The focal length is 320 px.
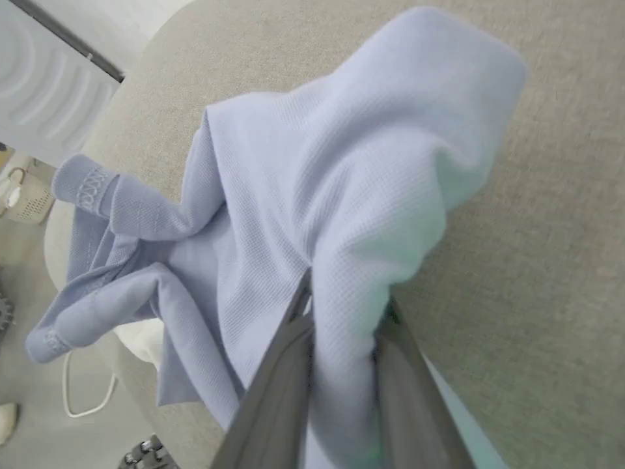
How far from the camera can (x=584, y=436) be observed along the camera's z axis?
0.10m

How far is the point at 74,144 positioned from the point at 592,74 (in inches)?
81.05

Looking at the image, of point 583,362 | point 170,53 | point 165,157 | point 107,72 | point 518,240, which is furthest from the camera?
point 107,72

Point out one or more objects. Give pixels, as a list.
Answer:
- floor (32,378)

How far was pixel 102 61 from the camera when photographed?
158.6cm

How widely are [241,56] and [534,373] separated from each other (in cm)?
33.7

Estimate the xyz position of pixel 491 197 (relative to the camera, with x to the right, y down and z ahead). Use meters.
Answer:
(0.085, -0.017, 0.145)

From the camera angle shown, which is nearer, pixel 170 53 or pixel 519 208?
pixel 519 208

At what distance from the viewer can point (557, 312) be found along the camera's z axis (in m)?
0.12

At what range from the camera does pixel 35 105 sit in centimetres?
152.8

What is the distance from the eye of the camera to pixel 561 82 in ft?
0.49

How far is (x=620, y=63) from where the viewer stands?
13.8 cm

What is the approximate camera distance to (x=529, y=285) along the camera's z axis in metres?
0.12

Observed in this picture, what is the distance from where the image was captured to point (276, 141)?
11.4 cm

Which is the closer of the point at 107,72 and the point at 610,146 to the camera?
the point at 610,146

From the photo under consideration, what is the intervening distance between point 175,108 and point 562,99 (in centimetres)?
32.4

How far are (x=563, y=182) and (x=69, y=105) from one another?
2.04 m

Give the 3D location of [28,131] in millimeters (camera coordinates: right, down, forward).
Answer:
(-1323, -478, 1567)
